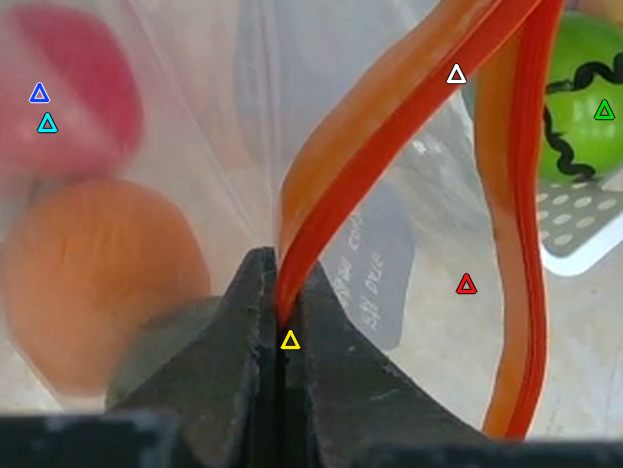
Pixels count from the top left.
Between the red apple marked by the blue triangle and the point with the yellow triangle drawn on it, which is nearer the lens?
the point with the yellow triangle drawn on it
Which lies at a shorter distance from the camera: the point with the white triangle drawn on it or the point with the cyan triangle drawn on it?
the point with the white triangle drawn on it
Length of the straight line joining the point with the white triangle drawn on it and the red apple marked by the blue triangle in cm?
approximately 29.0 centimetres
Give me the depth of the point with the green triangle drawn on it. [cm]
approximately 37.4 centimetres
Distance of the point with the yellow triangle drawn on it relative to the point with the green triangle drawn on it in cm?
approximately 30.7 centimetres
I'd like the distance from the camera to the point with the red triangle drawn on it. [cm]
approximately 44.6 centimetres
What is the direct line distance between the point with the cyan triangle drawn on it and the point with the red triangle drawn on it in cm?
approximately 22.8 centimetres
